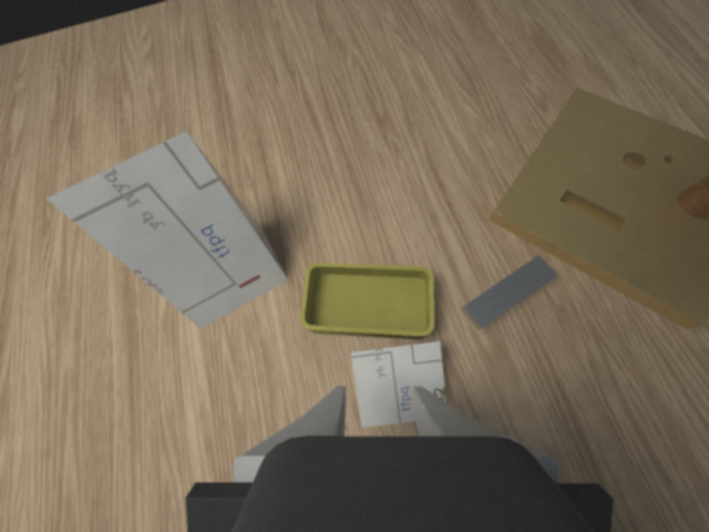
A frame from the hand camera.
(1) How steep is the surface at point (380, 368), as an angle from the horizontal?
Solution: 27 degrees
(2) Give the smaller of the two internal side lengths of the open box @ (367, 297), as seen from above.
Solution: 42 millimeters
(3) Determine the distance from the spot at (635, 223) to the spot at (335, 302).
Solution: 223 millimeters
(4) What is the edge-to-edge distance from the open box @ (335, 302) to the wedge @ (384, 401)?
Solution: 5 millimeters
